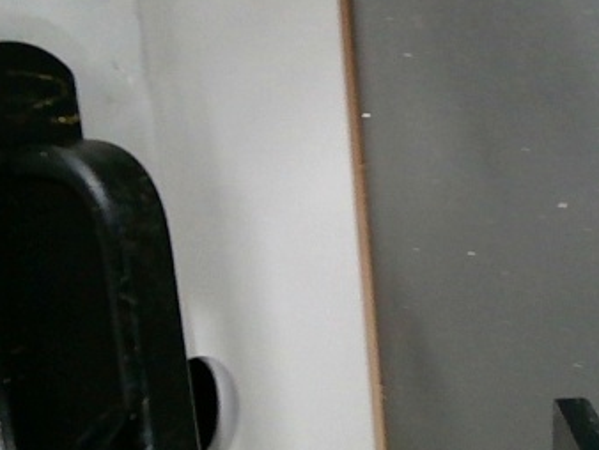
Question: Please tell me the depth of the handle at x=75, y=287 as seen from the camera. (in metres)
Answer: 0.154

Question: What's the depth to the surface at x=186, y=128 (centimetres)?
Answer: 19.2

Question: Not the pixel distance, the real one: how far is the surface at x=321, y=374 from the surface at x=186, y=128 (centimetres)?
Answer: 11.0

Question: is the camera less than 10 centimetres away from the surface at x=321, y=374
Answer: no

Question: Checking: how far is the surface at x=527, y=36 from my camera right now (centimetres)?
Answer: 23.3

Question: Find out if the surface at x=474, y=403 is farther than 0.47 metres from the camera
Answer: no

